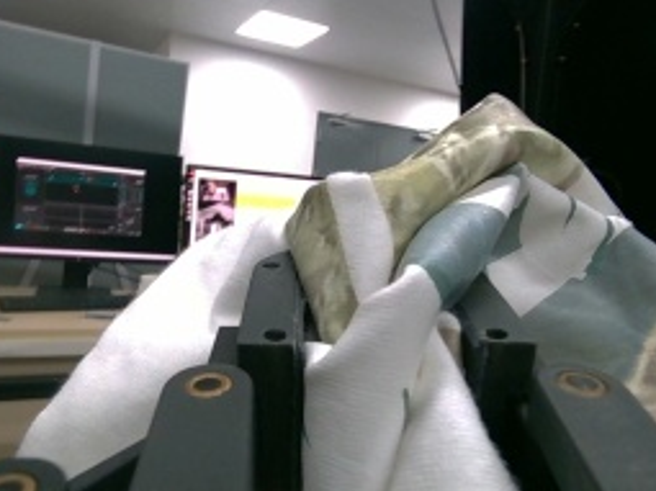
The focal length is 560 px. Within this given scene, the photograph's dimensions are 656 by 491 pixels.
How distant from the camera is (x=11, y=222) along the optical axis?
1589 mm

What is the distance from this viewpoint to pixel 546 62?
1.526m

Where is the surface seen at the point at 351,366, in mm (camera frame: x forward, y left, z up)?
(78, -3, -17)

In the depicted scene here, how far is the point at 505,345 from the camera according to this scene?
7.8 cm

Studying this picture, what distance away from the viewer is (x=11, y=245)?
5.218ft

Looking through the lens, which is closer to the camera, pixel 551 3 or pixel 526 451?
pixel 526 451

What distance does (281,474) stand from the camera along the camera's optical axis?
7.9 cm

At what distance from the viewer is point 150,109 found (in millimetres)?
2073

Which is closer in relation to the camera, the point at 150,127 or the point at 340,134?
the point at 150,127

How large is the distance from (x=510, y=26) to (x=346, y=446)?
1650 millimetres

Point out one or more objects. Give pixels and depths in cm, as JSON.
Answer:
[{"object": "cloth", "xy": [402, 343], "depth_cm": 8.0}]

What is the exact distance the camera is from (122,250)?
175.1 centimetres

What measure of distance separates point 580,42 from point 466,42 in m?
0.304

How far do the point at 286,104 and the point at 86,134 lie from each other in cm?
342.5

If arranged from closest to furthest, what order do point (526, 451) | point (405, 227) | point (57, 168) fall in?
point (526, 451) < point (405, 227) < point (57, 168)

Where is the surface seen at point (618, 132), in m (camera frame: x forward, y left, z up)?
(1.454, -0.735, 0.286)

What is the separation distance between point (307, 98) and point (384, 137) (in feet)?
2.885

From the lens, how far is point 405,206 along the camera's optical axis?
100 mm
